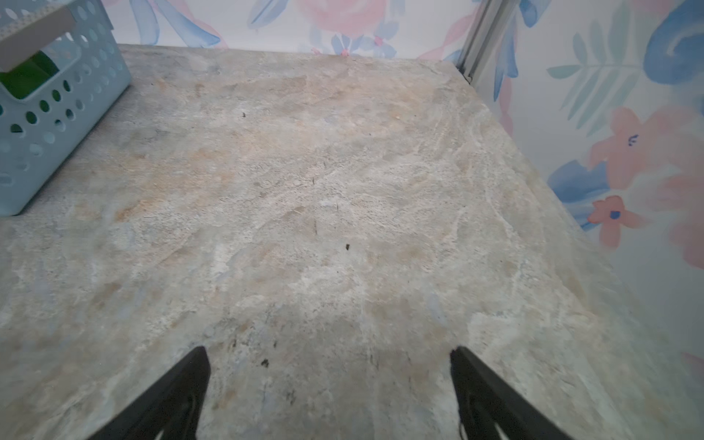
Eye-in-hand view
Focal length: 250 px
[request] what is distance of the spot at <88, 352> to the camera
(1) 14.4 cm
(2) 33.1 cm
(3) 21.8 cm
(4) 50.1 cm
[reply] (1)
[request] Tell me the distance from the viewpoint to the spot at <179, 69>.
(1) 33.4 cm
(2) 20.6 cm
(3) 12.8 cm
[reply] (1)
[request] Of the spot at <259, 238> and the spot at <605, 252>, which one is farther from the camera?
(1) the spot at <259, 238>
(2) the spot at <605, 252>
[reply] (2)
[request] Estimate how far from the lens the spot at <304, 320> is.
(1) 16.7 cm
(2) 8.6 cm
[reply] (1)
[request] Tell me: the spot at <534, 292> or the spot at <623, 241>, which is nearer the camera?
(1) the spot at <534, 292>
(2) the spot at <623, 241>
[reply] (1)
